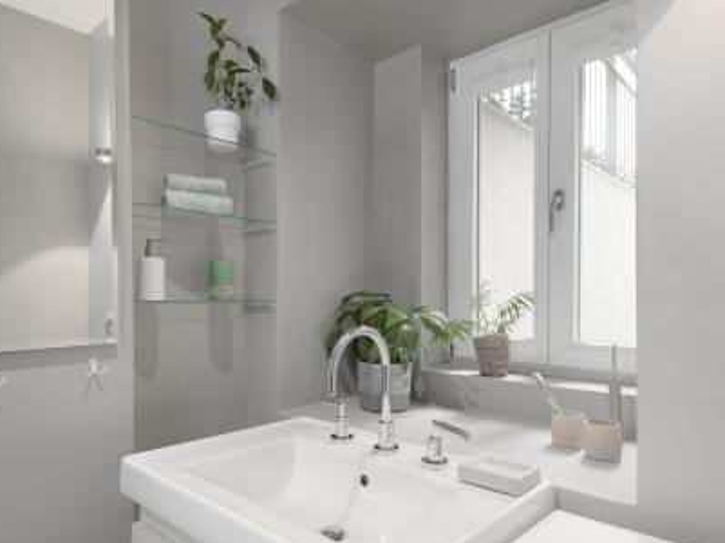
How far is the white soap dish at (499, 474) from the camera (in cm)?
94.0
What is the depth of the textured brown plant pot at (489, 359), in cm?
160.6
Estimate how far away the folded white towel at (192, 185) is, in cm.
142.5
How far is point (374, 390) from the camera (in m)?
1.602
